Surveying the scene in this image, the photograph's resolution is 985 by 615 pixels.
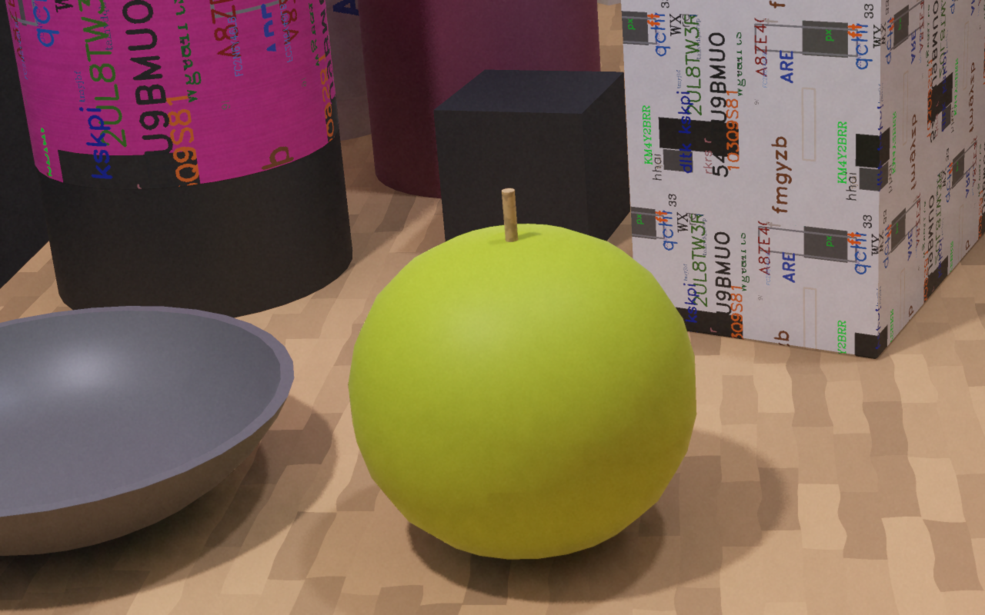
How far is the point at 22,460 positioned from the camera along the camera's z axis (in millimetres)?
405

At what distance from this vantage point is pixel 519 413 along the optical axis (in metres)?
0.32

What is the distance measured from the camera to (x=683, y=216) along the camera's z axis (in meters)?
0.44

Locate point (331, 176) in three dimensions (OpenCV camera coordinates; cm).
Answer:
(-4.6, -3.8, 50.3)

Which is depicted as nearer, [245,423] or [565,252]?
[565,252]

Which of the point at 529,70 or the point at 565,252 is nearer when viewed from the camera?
the point at 565,252

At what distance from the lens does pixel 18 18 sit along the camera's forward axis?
47.3cm

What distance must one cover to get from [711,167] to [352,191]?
0.596ft

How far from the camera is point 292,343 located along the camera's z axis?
468 millimetres

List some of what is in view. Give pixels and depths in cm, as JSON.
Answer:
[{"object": "cube", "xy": [535, 151], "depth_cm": 50.0}]

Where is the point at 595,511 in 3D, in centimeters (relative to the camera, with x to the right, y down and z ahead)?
(1.9, 3.8, 33.0)

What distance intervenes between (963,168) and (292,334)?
18.7 centimetres

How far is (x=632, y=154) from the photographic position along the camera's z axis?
0.44 m

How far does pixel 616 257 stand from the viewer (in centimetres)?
34.2

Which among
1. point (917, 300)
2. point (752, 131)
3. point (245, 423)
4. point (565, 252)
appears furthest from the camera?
point (917, 300)

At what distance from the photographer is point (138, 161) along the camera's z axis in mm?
469

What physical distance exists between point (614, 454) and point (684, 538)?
0.04 meters

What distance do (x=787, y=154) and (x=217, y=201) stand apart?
0.509 feet
